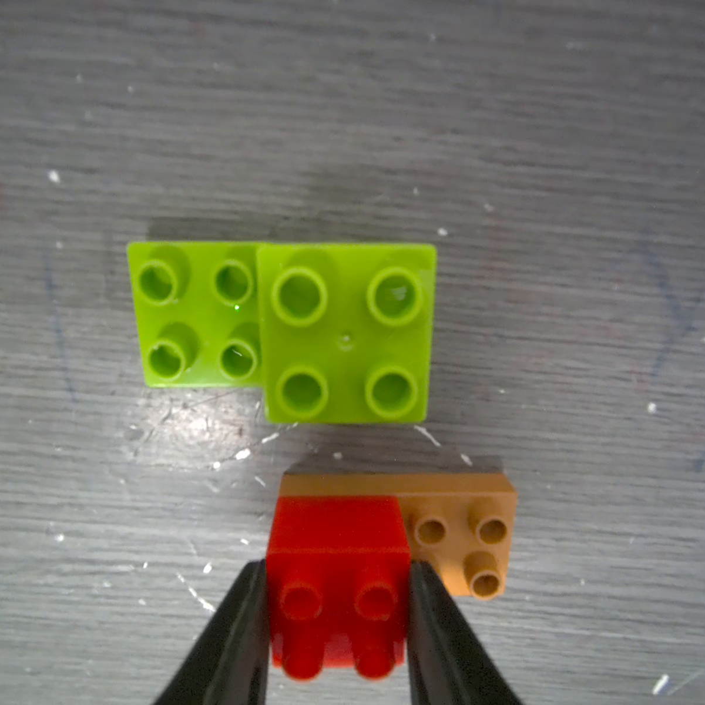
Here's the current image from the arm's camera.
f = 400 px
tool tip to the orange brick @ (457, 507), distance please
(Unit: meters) Estimated at 0.030 m.
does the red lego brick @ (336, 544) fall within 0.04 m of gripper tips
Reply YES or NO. YES
